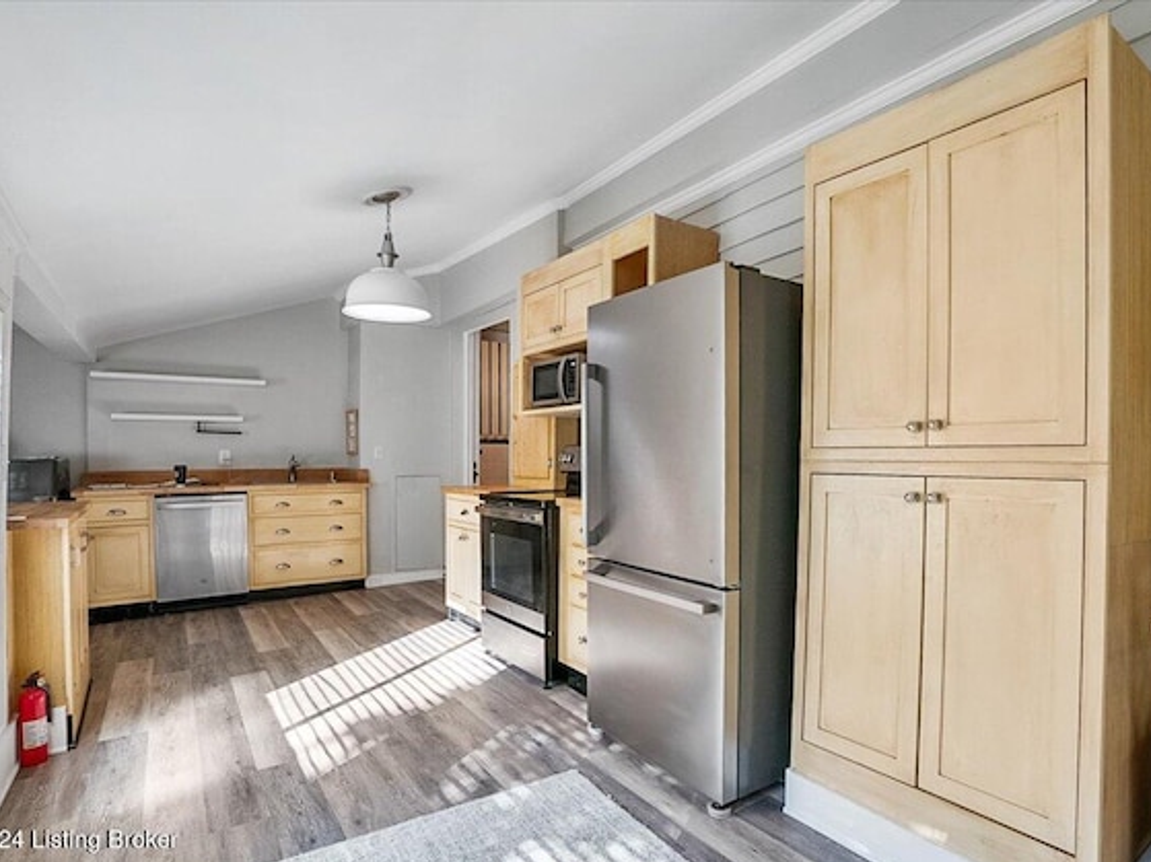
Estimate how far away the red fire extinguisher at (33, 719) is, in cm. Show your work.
Edges: (33, 672), (33, 767)
Actual size ≈ 36.3 cm
Size in pixels = 767 − 672 = 95 px
Focal length ≈ 650 px
Depth = focal length × actual size / size in pixels = 650 × 36.3 / 95 = 248.4 cm
